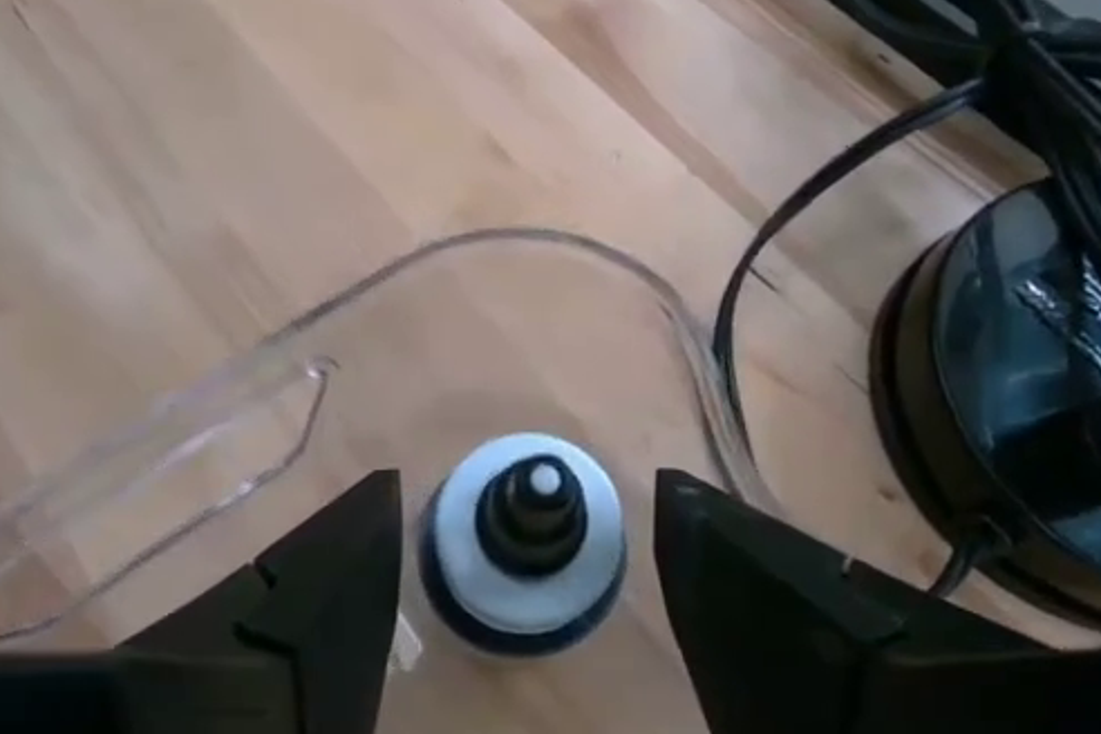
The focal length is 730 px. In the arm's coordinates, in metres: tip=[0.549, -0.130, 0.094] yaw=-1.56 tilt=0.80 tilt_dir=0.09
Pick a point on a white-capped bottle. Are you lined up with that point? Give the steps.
White-capped bottle: at (520, 535)
Spot straight below the gripper: (535, 494)
Offset right in the picture ≈ -0.003 m
Offset up in the picture ≈ -0.007 m
Picture right, in the arm's axes = (cos(yaw), sin(yaw)) = (cos(-1.56), sin(-1.56)) = (0.011, -1.000)
Picture up, in the arm's axes = (-sin(yaw), cos(yaw)) = (1.000, 0.011)
Move = offset right * picture right + offset up * picture up = -0.003 * (0.011, -1.000) + (-0.007) * (1.000, 0.011) = (-0.007, 0.003) m
New position = tip + move = (0.549, -0.130) + (-0.007, 0.003) = (0.542, -0.127) m
Length of the move = sqrt((-0.007)^2 + 0.003^2) = 0.008 m
Lined up (within 0.02 m)? 0.008 < 0.02, so yes
